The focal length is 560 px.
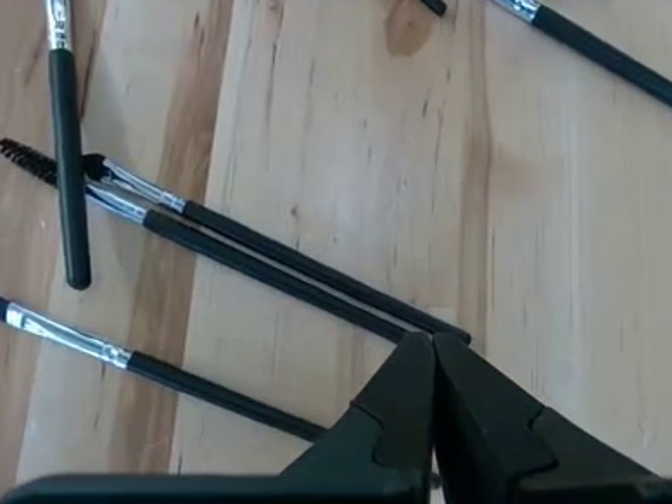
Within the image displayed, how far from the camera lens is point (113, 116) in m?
0.201

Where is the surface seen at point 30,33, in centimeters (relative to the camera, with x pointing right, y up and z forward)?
(-10.7, 7.7, 20.8)

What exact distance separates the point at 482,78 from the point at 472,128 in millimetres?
21

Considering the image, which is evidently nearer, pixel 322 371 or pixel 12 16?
pixel 322 371

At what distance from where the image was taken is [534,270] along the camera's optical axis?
191mm

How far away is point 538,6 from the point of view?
8.24 inches

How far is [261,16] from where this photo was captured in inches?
8.32

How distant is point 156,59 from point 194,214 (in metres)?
0.061

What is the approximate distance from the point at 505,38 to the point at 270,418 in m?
0.163

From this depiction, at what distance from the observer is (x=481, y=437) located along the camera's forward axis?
6.8 cm

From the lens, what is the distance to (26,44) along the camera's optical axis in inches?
8.13

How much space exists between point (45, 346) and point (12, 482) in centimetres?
4.1

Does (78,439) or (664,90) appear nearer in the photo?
(78,439)

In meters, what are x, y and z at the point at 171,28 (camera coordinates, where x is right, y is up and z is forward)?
(-0.059, 0.081, 0.209)

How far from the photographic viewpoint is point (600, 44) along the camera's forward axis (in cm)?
20.7

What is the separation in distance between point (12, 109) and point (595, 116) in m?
0.207

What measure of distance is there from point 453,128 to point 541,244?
0.053 metres

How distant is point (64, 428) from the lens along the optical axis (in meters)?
0.176

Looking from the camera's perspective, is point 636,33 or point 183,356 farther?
point 636,33

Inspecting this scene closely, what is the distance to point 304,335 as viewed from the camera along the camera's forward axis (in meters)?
0.184

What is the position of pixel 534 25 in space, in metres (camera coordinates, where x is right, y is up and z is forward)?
(0.077, 0.087, 0.211)
